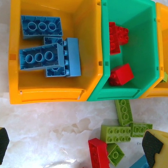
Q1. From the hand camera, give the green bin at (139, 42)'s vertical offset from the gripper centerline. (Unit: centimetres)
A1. up by 2.9cm

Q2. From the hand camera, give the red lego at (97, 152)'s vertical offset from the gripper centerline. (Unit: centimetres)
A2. down by 14.2cm

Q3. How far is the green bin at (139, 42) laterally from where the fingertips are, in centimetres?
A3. right by 12.8cm

